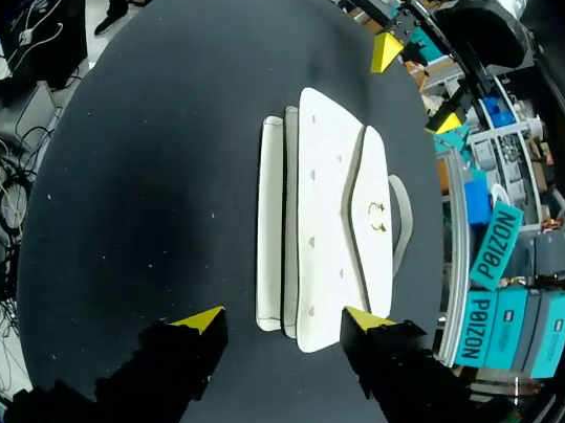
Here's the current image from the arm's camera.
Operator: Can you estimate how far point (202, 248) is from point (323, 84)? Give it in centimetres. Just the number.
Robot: 26.1
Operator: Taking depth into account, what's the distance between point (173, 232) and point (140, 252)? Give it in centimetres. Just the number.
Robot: 2.9
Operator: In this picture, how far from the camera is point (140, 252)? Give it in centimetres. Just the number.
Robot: 13.4
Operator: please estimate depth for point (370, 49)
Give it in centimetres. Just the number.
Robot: 40.6
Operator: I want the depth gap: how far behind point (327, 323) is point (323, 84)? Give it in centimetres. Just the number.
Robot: 12.5
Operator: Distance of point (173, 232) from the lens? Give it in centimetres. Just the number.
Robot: 14.9
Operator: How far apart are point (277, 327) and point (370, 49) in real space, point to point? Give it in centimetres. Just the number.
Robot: 59.6
